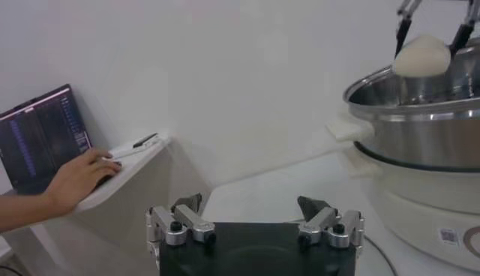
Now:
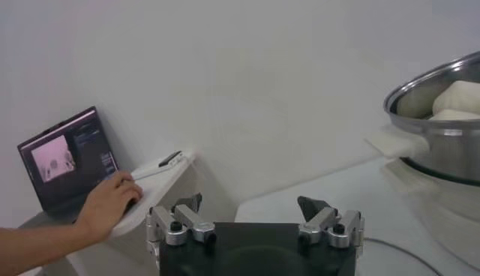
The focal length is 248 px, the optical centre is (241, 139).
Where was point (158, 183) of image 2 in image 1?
[131, 163]
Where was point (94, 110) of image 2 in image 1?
[69, 88]
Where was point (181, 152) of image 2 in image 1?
[156, 134]
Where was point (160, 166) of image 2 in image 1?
[134, 147]
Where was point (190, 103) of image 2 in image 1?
[168, 86]
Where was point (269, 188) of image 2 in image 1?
[242, 173]
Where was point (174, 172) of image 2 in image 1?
[148, 153]
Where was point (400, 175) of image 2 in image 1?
[352, 159]
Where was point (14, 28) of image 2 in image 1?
out of view
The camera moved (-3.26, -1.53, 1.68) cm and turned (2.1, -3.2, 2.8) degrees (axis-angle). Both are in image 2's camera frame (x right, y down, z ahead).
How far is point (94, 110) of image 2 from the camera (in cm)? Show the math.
In image 1: (69, 88)
Lens distortion: small
Corrected for the turn = (69, 88) rotated by (-2.1, 3.2, -2.8) degrees = (88, 107)
Shift in x = 88 - 94 = -6 px, too small to triangulate
Depth by eye ~ 73.3 cm
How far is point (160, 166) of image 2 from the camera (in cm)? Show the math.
In image 1: (134, 147)
Lens distortion: small
Corrected for the turn = (134, 147) rotated by (-2.1, 3.2, -2.8) degrees = (151, 161)
Shift in x = 151 - 160 = -9 px, too small to triangulate
Depth by eye ~ 66.8 cm
